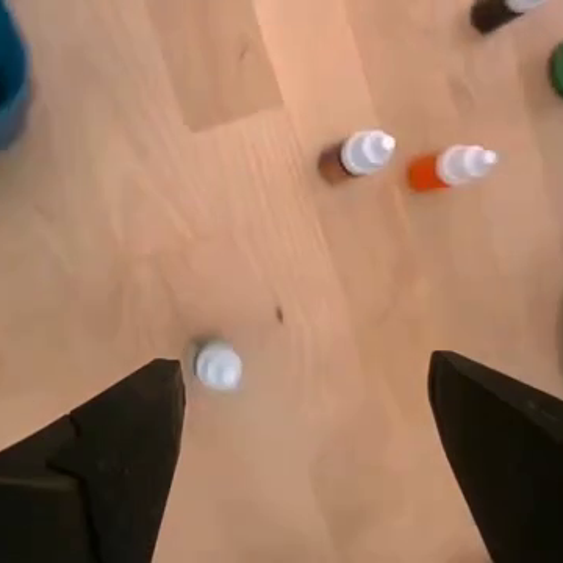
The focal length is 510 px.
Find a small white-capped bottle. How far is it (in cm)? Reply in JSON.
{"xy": [216, 365], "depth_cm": 20.5}
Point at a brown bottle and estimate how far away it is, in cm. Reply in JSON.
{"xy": [360, 154], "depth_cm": 21.3}
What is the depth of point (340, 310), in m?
0.250
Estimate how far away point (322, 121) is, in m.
0.243
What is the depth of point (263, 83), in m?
0.234
